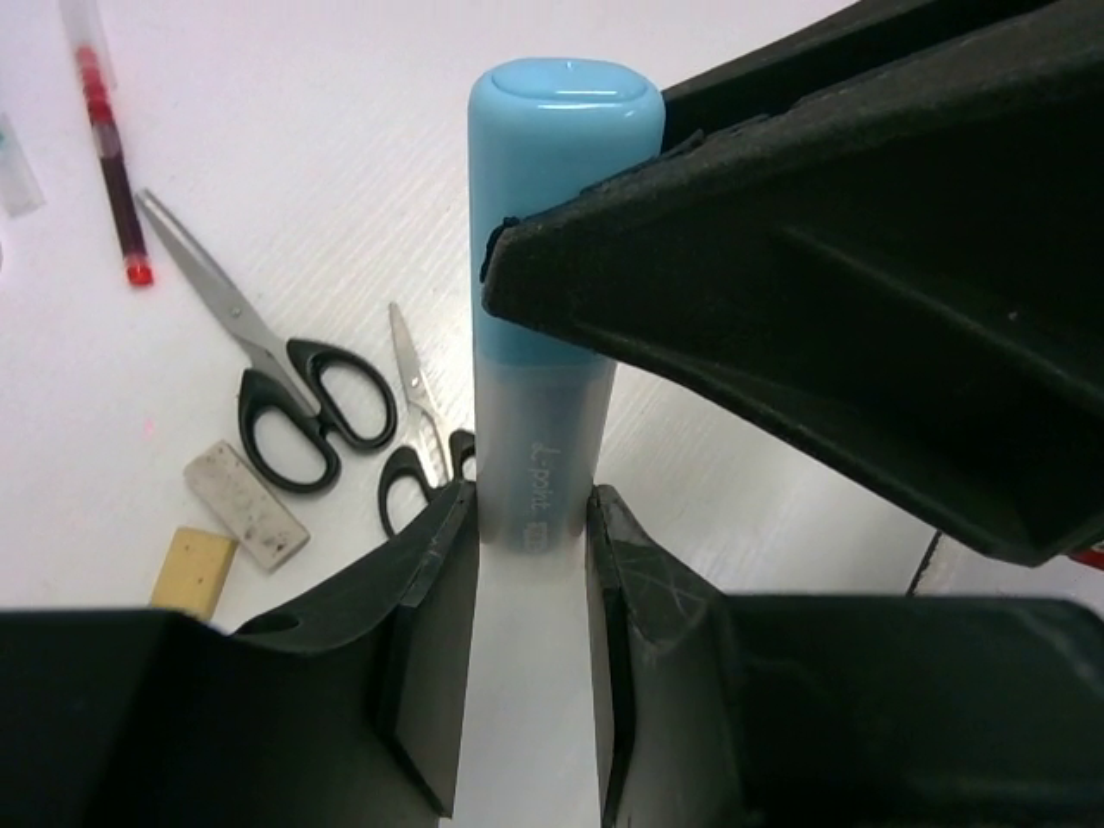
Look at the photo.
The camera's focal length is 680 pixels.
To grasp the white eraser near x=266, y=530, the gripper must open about 0.8 inches.
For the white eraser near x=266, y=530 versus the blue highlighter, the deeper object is the white eraser.
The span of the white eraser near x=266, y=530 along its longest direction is 2.1 inches.
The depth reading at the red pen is 11.9 inches.
